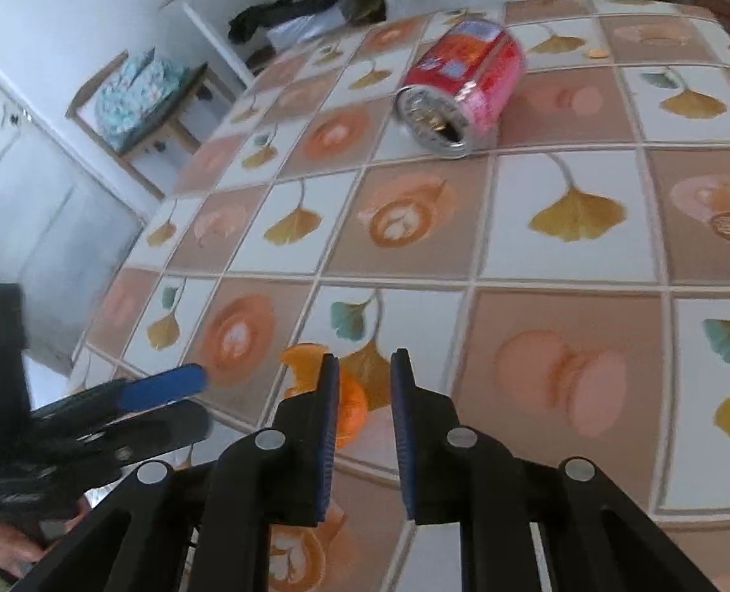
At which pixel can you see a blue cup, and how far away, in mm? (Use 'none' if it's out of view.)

none

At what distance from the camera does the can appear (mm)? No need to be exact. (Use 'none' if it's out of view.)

Approx. 189 millimetres

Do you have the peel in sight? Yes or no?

Yes

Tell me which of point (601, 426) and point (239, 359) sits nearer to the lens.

Point (601, 426)

